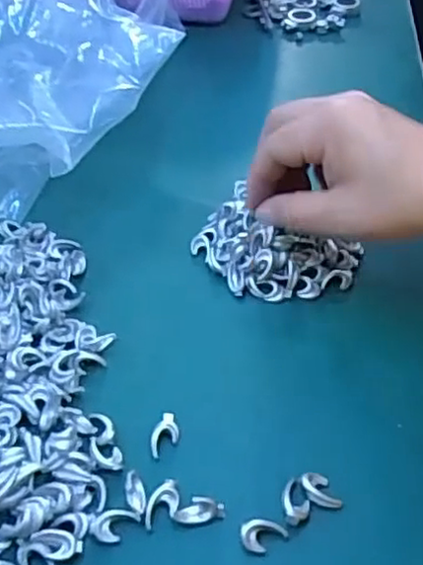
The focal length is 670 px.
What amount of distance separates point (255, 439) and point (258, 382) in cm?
3.2

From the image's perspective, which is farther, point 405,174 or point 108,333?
point 108,333

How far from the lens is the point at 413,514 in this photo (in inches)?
11.58

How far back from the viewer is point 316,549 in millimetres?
287

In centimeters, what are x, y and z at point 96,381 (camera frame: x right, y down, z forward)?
(-5.7, 4.9, 34.8)

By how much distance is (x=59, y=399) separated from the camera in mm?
337

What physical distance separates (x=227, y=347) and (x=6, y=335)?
113 millimetres

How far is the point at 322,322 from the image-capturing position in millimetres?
372

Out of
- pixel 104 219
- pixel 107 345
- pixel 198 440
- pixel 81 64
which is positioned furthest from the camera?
pixel 81 64

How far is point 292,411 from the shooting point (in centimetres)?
33.5

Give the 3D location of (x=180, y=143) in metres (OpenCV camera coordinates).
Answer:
(-0.022, -0.103, 0.497)

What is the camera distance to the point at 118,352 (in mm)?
360

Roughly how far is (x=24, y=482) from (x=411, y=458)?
173mm

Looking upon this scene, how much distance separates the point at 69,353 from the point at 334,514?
15.2 cm

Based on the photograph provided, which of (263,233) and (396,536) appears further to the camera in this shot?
(263,233)

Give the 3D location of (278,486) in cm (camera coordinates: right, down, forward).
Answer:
(3.1, 9.1, 30.9)

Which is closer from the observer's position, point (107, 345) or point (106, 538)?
point (106, 538)

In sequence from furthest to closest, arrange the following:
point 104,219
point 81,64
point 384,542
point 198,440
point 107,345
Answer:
point 81,64, point 104,219, point 107,345, point 198,440, point 384,542

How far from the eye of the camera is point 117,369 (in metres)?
0.352

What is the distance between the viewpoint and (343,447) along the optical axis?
32.0cm

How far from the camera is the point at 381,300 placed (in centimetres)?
38.0

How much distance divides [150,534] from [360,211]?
16.9cm

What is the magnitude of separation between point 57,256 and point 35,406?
0.339ft
